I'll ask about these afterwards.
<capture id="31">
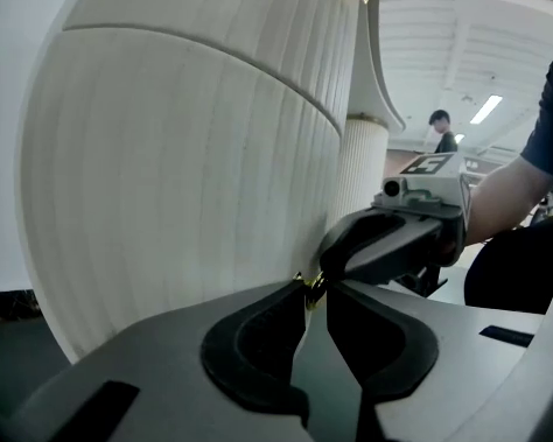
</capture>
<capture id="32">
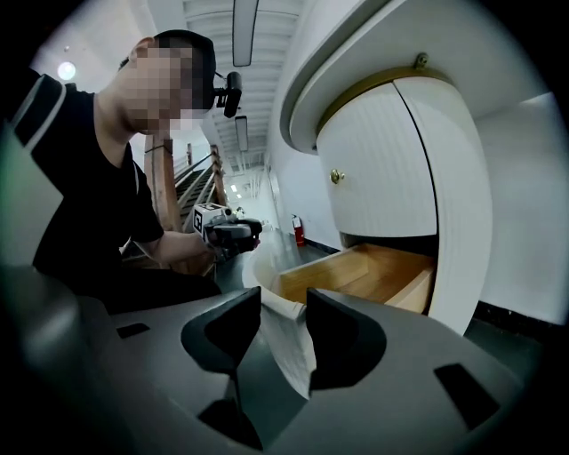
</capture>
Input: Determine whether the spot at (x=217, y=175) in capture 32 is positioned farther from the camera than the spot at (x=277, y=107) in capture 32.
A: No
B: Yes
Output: B
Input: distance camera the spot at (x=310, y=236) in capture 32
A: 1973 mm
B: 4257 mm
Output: A
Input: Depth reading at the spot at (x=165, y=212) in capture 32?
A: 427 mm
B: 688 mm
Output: B
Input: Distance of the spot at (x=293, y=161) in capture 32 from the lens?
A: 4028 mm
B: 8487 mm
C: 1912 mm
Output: C
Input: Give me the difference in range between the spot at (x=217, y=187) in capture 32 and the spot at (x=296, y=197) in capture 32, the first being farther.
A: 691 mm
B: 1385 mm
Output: A
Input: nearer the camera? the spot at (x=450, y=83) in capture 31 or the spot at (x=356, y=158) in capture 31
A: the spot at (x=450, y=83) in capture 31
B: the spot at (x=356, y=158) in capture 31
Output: B
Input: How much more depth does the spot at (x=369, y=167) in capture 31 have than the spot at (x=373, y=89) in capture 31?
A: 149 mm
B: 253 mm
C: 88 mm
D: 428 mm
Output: B
